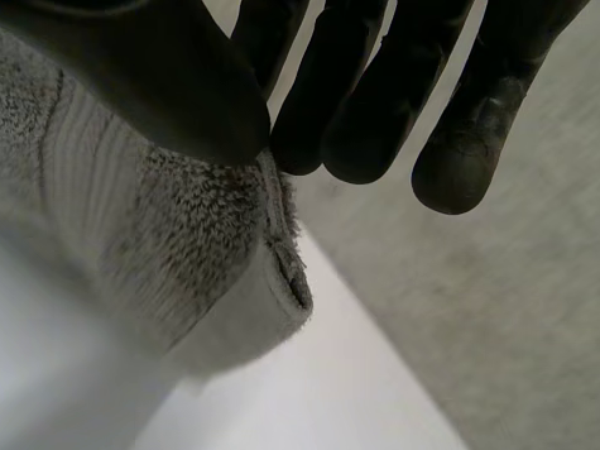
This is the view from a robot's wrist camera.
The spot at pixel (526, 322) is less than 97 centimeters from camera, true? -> yes
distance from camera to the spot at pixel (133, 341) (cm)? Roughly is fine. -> The depth is 39 centimeters.
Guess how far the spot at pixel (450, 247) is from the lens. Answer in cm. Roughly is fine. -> The camera is 66 centimeters from the spot at pixel (450, 247).
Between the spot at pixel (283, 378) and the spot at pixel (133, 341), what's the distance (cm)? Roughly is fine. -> Somewhere around 17 centimeters.
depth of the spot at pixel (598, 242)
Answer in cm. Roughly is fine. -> Somewhere near 59 centimeters.
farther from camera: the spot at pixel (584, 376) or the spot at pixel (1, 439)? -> The farther one is the spot at pixel (584, 376).
